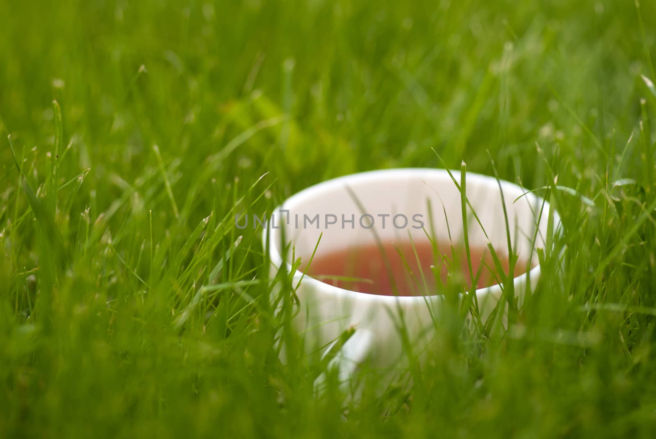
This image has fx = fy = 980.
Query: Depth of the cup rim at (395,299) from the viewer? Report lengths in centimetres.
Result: Its depth is about 26.3 centimetres.
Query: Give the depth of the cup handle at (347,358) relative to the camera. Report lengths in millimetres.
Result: About 262 millimetres.
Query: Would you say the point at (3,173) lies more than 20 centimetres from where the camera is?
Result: yes
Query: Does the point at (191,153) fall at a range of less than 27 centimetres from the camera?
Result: no
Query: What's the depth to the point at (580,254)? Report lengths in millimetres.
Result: Close to 280 millimetres.
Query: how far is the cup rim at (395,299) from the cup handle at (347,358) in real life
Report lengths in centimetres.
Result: Straight line: 2.0 centimetres.
